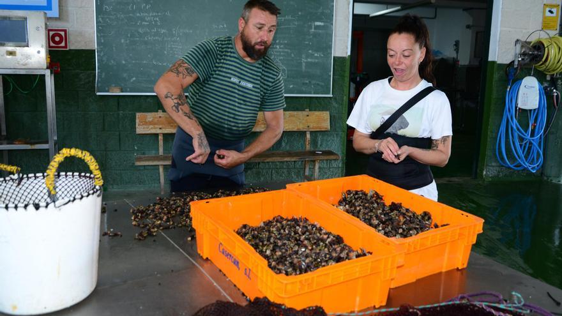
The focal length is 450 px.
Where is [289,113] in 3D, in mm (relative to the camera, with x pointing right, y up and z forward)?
(92, 473, 4840)

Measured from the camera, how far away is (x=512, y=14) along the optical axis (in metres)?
5.41

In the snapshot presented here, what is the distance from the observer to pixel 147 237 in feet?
5.36

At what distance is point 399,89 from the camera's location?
216 centimetres

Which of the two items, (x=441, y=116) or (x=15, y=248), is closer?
(x=15, y=248)

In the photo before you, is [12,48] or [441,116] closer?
[441,116]

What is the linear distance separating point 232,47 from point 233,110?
0.31m

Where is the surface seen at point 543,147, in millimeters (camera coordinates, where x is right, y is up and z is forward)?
(3341, 138, 5750)

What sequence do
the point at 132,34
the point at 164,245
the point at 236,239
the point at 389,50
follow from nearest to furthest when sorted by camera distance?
the point at 236,239
the point at 164,245
the point at 389,50
the point at 132,34

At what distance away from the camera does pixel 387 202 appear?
185 centimetres

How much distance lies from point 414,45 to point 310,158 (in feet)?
8.62

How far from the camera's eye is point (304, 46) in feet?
15.8

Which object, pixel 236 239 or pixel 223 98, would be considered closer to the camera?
pixel 236 239

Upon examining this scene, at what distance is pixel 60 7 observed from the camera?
13.7ft

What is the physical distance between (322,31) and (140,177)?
246 cm

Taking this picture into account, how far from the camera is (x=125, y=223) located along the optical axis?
1765mm

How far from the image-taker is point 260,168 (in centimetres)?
494

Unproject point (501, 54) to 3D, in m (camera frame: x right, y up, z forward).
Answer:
(2.66, 1.25, 5.44)

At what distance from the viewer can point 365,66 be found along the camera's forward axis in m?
12.7

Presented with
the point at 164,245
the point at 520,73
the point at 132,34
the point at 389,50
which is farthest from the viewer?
the point at 520,73

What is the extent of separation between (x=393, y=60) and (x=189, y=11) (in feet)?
9.66

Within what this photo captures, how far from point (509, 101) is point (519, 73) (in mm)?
376

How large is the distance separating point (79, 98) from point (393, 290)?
155 inches
